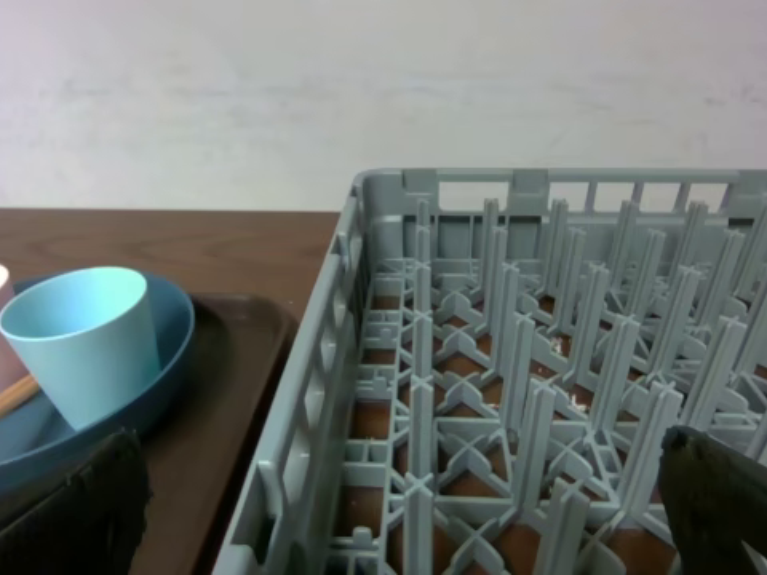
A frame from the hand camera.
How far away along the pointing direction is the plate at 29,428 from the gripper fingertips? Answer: approximately 7.1 inches
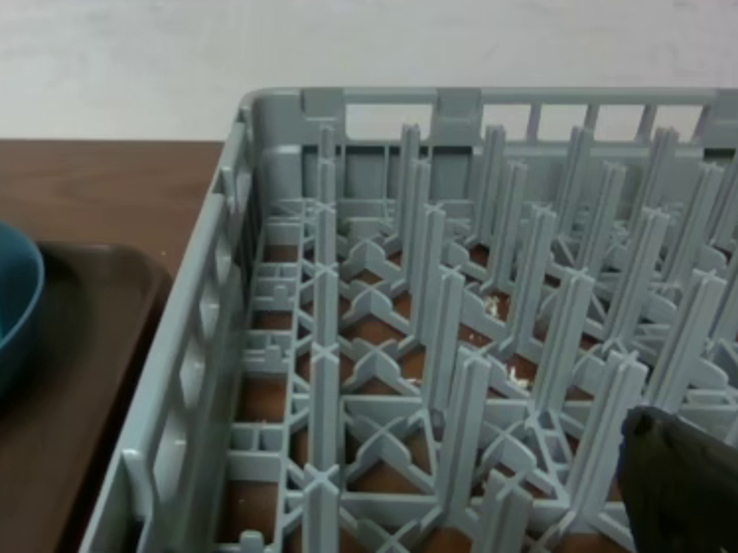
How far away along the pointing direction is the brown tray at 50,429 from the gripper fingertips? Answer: approximately 7.0 inches
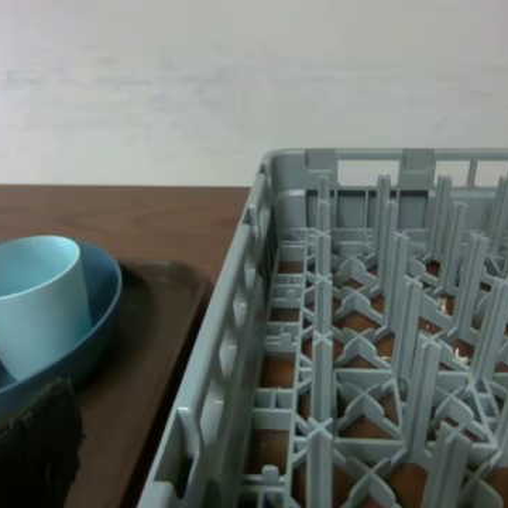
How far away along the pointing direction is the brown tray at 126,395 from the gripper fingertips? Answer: approximately 6.8 inches
